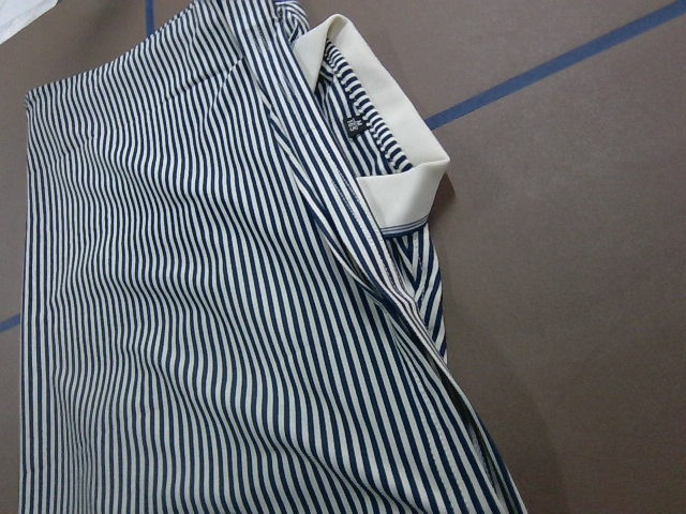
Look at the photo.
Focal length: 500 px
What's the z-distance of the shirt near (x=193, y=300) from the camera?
The range from the camera to the shirt near (x=193, y=300) is 13 inches.
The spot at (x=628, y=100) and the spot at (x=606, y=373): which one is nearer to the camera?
Between the spot at (x=606, y=373) and the spot at (x=628, y=100), the nearer to the camera turns out to be the spot at (x=606, y=373).
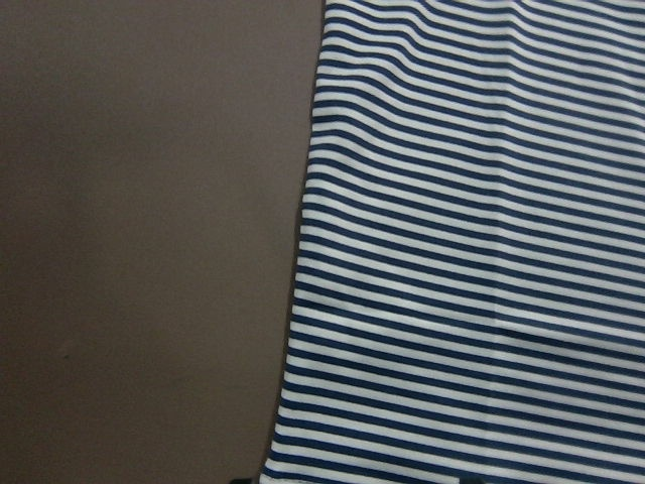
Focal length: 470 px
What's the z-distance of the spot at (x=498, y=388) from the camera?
The range from the camera to the spot at (x=498, y=388) is 8 inches.
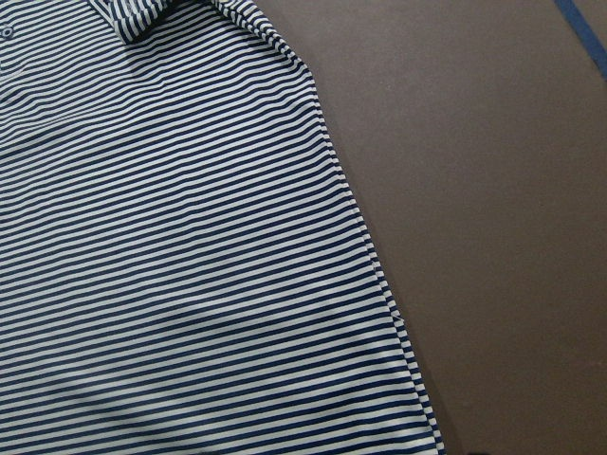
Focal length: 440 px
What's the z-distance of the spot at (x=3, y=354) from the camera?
The range from the camera to the spot at (x=3, y=354) is 13 inches.
